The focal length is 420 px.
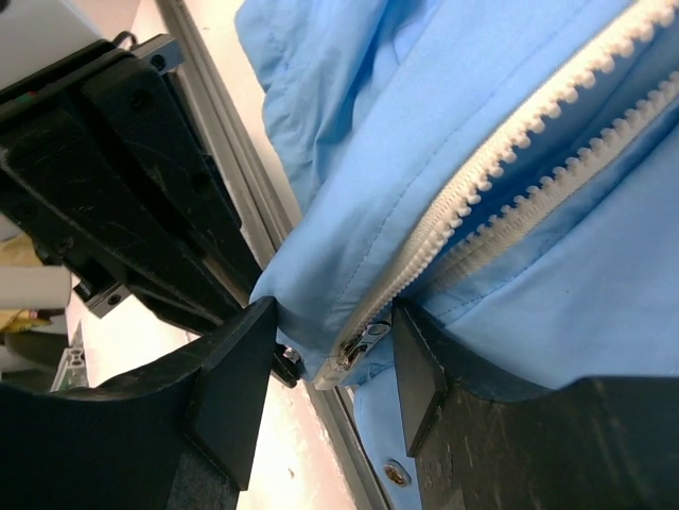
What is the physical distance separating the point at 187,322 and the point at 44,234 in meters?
0.07

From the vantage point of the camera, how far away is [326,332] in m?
0.14

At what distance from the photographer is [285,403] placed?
0.28 metres

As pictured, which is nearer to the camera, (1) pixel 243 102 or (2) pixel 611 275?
(2) pixel 611 275

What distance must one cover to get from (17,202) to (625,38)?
17.4 centimetres

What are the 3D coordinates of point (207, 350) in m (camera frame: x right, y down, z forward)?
(-0.032, 0.022, 0.092)

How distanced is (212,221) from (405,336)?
8.7cm

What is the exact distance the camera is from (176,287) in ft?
0.49

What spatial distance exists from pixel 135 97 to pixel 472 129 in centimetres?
10.7

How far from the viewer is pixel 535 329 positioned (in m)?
0.12

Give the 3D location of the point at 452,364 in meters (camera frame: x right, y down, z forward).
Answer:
(0.021, 0.023, 0.084)

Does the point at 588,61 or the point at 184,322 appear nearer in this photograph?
the point at 588,61

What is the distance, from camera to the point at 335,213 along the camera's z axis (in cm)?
12.5

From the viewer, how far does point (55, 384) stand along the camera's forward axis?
715 mm

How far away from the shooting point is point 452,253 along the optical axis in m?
0.13

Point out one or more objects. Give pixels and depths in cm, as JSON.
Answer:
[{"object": "metal slider", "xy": [363, 342], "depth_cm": 14.5}]

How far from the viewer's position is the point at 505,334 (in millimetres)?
128

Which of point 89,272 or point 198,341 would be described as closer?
point 198,341
